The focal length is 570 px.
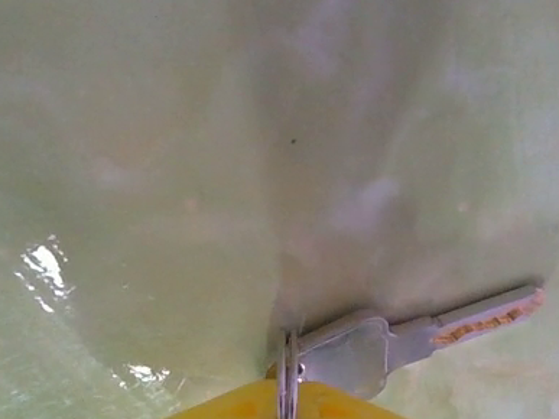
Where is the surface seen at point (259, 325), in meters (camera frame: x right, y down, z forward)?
(-0.003, 0.018, 0.089)

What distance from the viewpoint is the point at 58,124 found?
0.062 m

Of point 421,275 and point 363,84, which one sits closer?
point 363,84

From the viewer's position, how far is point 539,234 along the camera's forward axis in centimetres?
9.4

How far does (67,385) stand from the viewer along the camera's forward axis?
0.278 feet

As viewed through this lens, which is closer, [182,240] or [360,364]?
[182,240]

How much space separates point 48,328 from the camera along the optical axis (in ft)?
0.256

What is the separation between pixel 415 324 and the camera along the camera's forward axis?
98 mm

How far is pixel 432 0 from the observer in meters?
0.065

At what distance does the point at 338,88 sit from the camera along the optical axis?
0.226 feet

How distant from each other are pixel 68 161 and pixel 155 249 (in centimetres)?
1.7

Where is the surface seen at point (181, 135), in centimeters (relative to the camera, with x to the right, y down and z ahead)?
(-1.2, -0.9, 6.7)

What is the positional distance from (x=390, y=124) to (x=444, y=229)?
0.022m

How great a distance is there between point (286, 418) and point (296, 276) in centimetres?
2.0

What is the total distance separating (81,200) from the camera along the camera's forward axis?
6.8 centimetres

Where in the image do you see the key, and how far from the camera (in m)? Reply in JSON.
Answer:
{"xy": [410, 335], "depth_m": 0.100}

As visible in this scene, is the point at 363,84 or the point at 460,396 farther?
the point at 460,396
